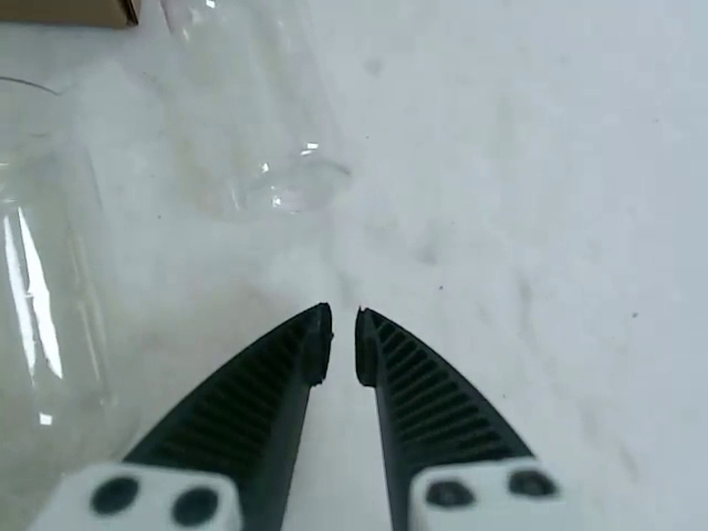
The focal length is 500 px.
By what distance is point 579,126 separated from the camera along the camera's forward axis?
0.661ft

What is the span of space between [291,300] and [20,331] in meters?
0.083

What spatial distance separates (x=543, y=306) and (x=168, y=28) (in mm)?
172

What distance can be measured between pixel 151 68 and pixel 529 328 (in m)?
0.165

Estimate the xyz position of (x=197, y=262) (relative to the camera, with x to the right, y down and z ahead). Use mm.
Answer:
(-55, -1, 164)

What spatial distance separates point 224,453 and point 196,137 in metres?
0.124

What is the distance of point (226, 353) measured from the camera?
0.160 m

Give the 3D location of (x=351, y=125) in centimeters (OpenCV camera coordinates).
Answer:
(-0.5, -5.2, 18.6)

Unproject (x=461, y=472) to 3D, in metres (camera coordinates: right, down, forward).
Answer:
(0.015, 0.032, 0.078)

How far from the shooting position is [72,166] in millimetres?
170

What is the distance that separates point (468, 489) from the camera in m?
0.075

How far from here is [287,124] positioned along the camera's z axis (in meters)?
0.182

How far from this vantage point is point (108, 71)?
0.181m

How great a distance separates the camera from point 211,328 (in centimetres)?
16.0

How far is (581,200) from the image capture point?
19.2cm

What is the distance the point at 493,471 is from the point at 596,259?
0.130 meters

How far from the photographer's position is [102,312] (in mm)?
159

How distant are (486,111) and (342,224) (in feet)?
0.248

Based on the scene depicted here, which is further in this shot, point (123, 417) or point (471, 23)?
point (471, 23)
